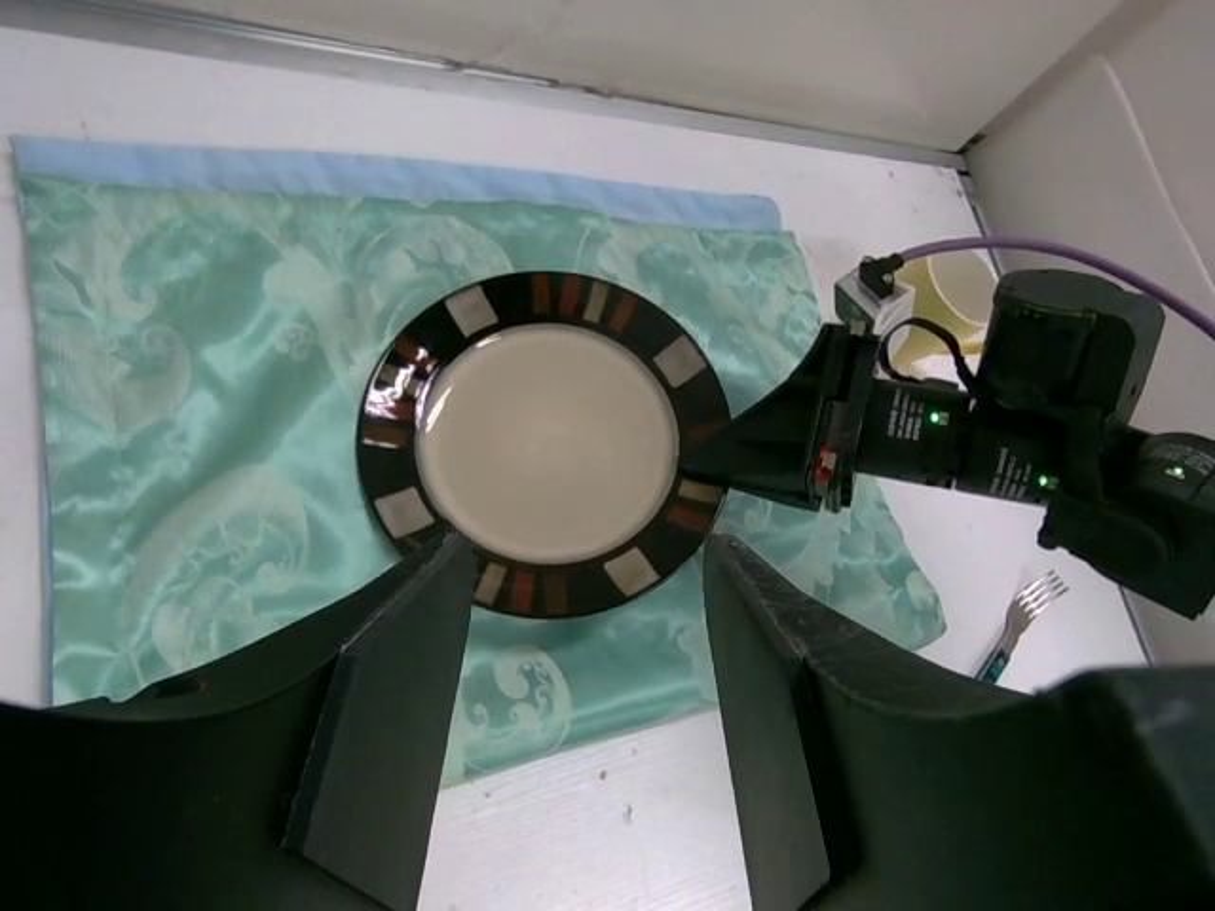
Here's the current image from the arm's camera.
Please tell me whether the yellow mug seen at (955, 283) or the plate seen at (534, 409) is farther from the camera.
the yellow mug
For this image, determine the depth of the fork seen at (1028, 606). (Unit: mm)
roughly 637 millimeters
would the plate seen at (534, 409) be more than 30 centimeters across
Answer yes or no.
no
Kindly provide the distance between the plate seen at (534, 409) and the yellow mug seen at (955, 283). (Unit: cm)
roughly 36.9 centimeters
